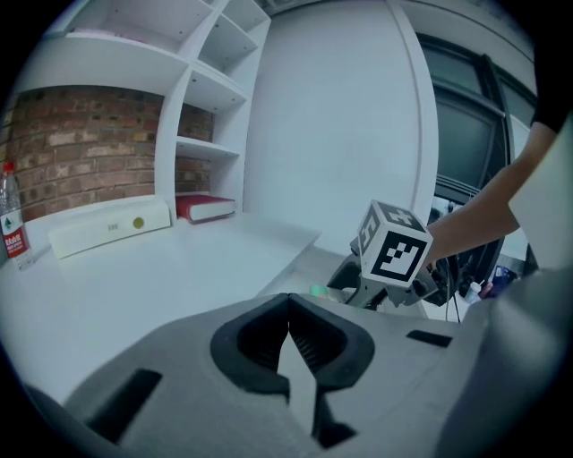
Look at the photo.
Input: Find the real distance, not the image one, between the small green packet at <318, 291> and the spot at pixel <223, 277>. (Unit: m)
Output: 0.171
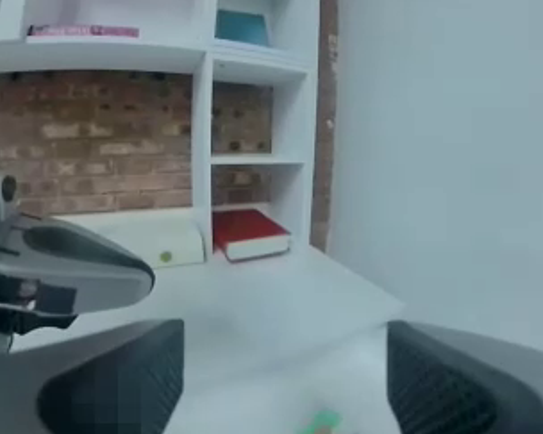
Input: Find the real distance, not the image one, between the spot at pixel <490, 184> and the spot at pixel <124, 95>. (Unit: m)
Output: 1.074
